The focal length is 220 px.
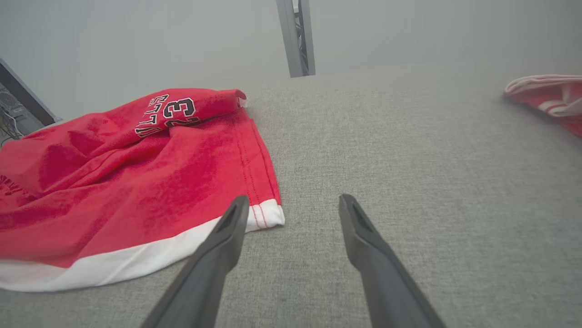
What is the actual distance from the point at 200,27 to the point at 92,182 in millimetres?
490

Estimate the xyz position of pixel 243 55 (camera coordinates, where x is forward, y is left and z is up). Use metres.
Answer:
(0.573, 0.116, 0.274)

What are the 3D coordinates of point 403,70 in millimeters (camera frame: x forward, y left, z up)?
(283, -148, 117)

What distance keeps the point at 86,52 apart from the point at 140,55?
0.529ft

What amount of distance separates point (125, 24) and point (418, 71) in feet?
2.231

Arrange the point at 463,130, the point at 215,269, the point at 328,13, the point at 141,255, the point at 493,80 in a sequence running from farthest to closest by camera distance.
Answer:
the point at 328,13 → the point at 493,80 → the point at 463,130 → the point at 141,255 → the point at 215,269

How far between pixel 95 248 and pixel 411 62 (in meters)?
0.641

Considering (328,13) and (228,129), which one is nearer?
(228,129)

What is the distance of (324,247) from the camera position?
0.409ft

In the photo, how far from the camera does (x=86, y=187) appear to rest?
18.0 cm

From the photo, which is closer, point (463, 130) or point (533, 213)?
point (533, 213)

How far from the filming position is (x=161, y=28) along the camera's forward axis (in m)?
0.551

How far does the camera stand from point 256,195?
0.156 meters

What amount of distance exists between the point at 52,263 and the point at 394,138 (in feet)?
0.870

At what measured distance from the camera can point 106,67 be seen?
2.089 feet

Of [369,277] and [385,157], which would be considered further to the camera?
[385,157]

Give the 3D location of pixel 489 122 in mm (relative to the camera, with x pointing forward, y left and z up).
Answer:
(175, -164, 31)

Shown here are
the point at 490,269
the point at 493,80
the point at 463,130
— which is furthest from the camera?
the point at 493,80

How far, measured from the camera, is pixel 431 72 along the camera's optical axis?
0.264 m

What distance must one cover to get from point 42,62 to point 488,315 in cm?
104.9

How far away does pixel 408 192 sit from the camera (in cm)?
14.0

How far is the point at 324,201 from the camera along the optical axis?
146 mm

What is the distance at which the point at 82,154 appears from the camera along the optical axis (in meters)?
0.207
